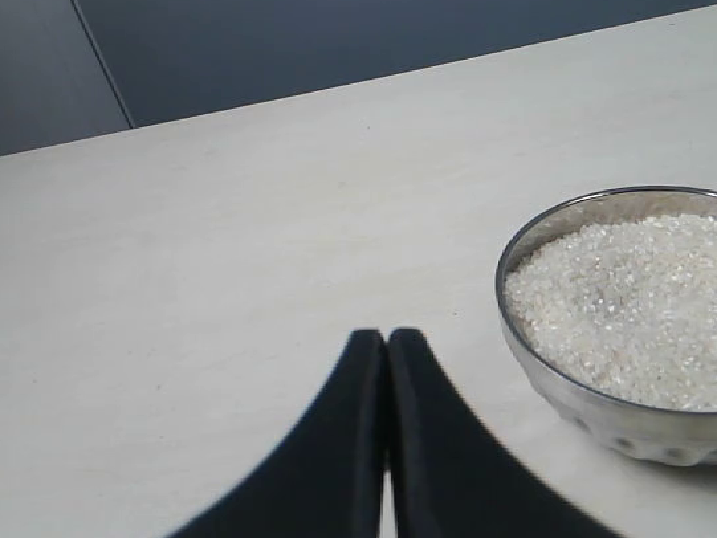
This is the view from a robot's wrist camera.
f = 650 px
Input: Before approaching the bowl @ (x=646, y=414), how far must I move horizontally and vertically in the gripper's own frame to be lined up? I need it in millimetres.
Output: Right by 90mm and down by 74mm.
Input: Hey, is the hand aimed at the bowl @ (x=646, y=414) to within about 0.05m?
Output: No.
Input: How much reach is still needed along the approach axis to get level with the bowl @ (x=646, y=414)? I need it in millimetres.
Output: 85mm.
